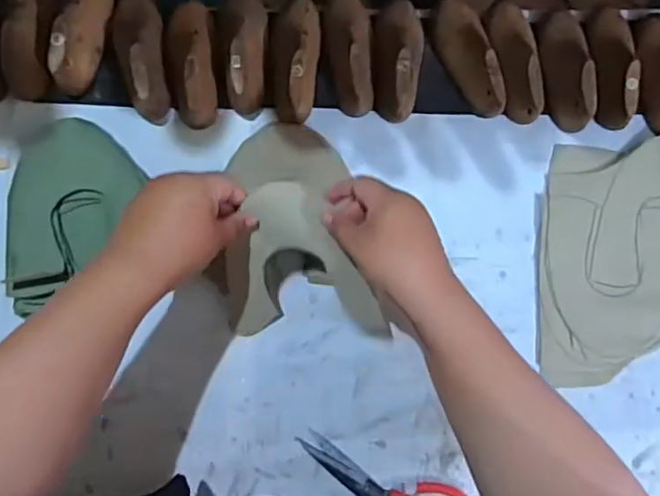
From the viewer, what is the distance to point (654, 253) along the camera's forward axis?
0.636 metres

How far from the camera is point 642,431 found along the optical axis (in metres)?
0.627

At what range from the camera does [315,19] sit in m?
0.635

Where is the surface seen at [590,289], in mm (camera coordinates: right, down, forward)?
(280, 44, 632)

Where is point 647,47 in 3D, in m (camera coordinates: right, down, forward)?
(0.350, -0.221, 0.652)

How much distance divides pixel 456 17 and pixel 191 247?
390mm

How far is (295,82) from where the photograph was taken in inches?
23.46

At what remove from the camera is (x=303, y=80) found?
600 mm

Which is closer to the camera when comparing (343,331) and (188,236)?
(188,236)

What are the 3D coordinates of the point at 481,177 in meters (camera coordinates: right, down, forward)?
(0.168, -0.078, 0.655)

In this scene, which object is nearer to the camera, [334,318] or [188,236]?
[188,236]

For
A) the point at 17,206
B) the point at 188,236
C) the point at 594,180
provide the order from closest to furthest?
1. the point at 188,236
2. the point at 17,206
3. the point at 594,180

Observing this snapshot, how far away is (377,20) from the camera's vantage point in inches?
25.62

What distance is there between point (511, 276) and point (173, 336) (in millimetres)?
365

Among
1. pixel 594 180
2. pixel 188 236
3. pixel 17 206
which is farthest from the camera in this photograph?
pixel 594 180

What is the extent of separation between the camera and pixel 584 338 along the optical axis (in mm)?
625

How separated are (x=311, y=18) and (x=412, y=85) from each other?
0.132 m

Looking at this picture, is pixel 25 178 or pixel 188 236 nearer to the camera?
pixel 188 236

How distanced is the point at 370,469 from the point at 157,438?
216 mm

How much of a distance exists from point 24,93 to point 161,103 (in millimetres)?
135

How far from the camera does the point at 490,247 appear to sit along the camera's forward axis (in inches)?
25.40

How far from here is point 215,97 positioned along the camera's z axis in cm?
62.4

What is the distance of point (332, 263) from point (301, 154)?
0.129 m
